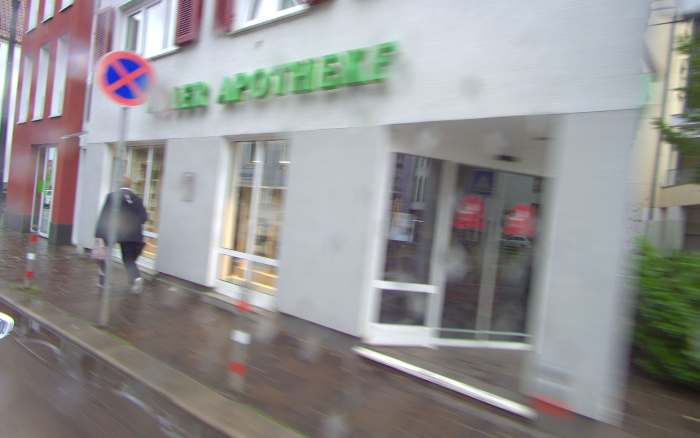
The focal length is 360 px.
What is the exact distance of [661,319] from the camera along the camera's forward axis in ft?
12.7

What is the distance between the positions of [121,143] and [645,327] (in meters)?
9.02

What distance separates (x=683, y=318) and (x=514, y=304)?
4155mm

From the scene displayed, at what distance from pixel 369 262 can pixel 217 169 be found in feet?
9.66

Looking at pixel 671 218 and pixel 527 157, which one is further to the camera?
pixel 671 218

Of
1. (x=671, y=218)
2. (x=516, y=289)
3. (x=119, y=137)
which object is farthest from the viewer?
(x=671, y=218)

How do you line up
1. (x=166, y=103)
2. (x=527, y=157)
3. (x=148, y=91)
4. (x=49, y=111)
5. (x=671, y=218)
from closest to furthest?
(x=148, y=91) → (x=527, y=157) → (x=166, y=103) → (x=49, y=111) → (x=671, y=218)

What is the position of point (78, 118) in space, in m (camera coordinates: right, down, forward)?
(-6.81, -2.64, 8.98)

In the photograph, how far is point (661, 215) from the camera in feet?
48.5

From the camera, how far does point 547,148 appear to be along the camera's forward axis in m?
4.01

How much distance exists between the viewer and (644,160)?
2.57m

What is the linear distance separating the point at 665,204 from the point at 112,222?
61.3ft

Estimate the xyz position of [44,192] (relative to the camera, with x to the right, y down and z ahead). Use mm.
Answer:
(-8540, -973, 10015)

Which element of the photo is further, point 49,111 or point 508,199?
point 49,111

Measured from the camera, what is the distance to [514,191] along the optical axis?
787 cm

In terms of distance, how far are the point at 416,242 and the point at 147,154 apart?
569 centimetres

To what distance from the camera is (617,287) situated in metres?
2.63

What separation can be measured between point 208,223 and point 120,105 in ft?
6.46

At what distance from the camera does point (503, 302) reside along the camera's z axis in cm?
818

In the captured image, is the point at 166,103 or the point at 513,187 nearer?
the point at 166,103

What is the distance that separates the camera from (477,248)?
661cm

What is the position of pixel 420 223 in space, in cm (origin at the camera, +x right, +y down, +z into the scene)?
(175, -13, 920)

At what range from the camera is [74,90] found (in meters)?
8.86
